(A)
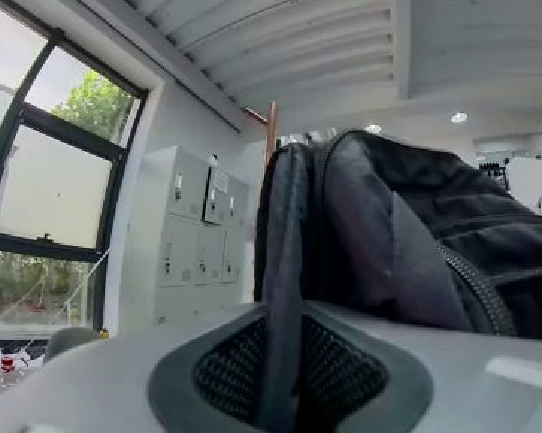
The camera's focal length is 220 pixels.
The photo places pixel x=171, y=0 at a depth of 1.17 meters.
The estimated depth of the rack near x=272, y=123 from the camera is 0.70 meters.
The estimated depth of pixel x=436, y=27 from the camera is 1.14 meters.
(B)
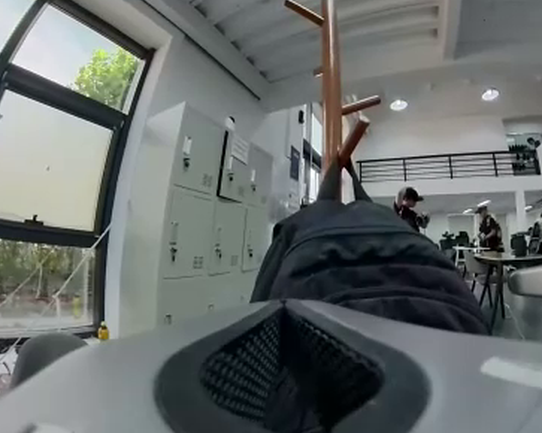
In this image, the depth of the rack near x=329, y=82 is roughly 0.33 meters.
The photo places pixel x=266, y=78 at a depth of 2.24 meters.
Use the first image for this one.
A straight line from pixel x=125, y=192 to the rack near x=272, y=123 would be 1.44 meters long.
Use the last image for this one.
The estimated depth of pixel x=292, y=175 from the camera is 3.17 meters.
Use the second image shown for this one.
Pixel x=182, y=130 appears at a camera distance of 1.04 meters.
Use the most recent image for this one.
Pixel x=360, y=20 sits 1.34 meters from the camera.
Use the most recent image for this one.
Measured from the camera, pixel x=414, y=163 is 5.76 meters away.
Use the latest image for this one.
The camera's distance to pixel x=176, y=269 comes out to 1.07 meters.
